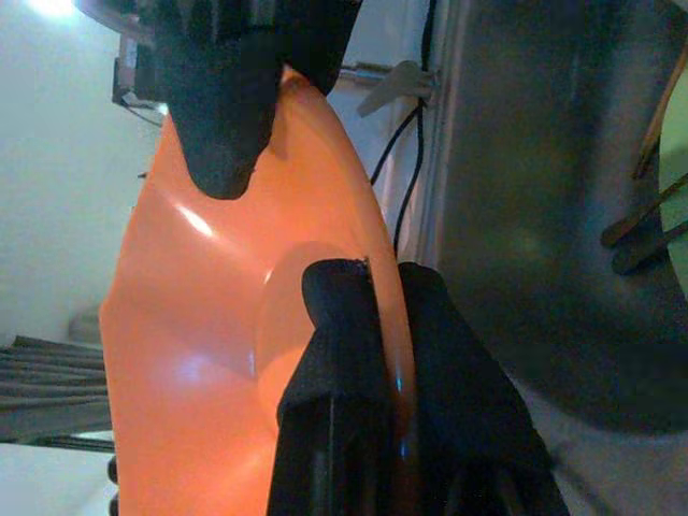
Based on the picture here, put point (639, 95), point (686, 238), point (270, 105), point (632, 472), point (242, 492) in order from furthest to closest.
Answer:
point (639, 95) → point (686, 238) → point (242, 492) → point (632, 472) → point (270, 105)

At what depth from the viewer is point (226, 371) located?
0.719 feet

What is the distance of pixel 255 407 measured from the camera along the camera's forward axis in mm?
213

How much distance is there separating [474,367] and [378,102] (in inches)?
16.03

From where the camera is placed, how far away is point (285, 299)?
0.19 m

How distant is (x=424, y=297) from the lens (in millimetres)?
77

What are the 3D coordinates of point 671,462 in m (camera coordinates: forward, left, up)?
(0.123, -0.093, -0.056)

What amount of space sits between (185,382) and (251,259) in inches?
2.92

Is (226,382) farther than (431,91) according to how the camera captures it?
No

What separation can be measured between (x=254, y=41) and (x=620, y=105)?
1.390ft

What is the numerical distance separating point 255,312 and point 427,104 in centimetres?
35.5

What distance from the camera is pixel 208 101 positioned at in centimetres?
9.7

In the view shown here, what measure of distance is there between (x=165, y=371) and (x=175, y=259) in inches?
2.28

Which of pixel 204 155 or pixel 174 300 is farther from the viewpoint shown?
pixel 174 300

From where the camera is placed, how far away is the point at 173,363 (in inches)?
8.75

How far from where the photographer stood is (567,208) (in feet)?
1.36

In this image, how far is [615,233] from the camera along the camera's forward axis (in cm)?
39.1

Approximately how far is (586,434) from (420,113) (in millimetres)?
397

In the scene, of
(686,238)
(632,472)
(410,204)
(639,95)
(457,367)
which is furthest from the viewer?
(410,204)

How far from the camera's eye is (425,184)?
1.499 ft

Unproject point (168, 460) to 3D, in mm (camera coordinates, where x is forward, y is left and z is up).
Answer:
(207, 86, -94)

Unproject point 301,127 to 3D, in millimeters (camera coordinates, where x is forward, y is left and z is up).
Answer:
(104, 11, 33)

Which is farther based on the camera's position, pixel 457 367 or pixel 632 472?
pixel 632 472
